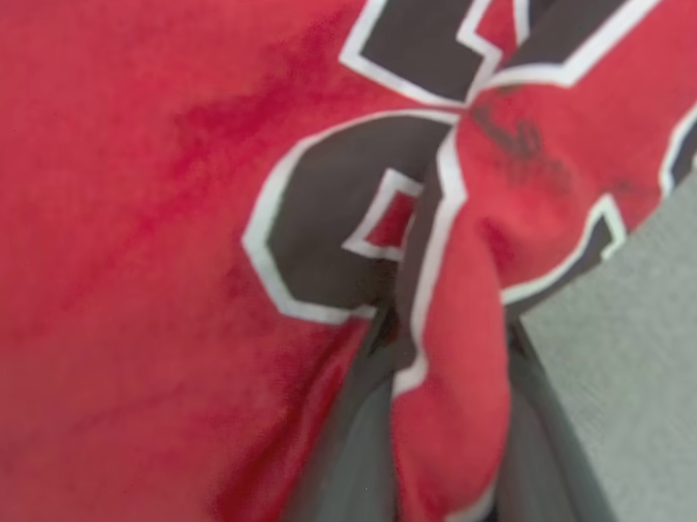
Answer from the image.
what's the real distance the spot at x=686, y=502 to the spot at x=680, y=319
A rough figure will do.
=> I get 4 inches.
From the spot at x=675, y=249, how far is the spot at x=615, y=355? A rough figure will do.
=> I get 2 inches.
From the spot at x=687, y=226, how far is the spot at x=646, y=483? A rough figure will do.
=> The distance is about 4 inches.
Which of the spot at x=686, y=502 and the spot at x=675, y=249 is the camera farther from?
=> The spot at x=686, y=502, I'd say.
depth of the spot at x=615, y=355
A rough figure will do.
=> I'd say 7 inches.
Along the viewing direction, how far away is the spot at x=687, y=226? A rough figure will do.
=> Approximately 7 inches.
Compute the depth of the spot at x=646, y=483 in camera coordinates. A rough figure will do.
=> The camera is 8 inches from the spot at x=646, y=483.
